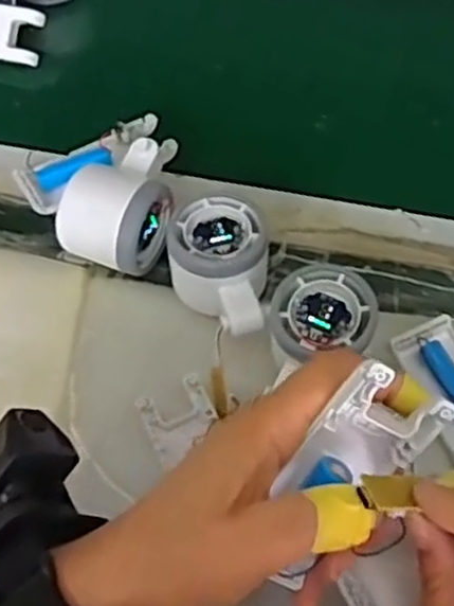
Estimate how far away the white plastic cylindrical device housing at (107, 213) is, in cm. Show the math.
Edges: (60, 200), (165, 236)
True size ≈ 6.8 cm
Apparent size = √((165 − 60)² + (236 − 200)²) = 111 px
Focal length ≈ 760 px
Depth = focal length × true size / apparent size = 760 × 6.8 / 111 = 46.6 cm
